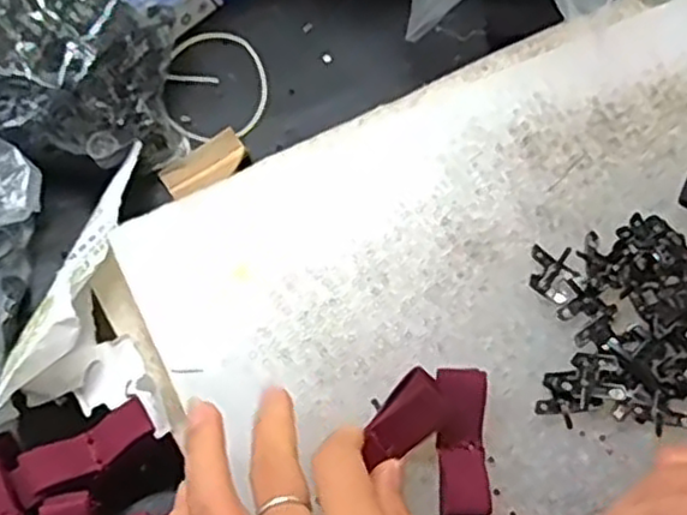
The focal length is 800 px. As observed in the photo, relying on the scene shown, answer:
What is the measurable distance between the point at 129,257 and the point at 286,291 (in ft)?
0.231

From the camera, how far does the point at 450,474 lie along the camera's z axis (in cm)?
29.5

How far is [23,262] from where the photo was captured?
1.321 ft

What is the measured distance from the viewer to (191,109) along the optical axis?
44.4 cm

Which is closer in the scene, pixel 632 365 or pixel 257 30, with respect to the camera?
pixel 632 365

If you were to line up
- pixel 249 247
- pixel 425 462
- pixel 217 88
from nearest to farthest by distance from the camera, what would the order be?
pixel 425 462
pixel 249 247
pixel 217 88

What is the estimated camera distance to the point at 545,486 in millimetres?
303

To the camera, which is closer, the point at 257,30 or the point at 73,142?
the point at 73,142

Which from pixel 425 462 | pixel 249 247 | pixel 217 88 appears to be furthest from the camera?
pixel 217 88

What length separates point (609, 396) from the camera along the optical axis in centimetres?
31.1

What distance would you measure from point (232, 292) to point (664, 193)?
19.9cm

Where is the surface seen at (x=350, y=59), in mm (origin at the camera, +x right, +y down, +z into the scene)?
(5, -107, 455)

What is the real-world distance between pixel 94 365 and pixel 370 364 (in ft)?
0.406

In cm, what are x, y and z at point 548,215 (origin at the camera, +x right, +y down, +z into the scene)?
(9.3, -1.8, 35.6)

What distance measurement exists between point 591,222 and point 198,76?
0.227m

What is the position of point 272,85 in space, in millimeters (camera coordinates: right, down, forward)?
(-37, -91, 450)

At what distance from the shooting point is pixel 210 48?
0.461 metres

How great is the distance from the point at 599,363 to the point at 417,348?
7.5 cm

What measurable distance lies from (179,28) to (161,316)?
194 mm

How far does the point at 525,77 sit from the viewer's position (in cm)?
39.0

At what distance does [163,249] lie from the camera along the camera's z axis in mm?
357

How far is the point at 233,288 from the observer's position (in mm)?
346
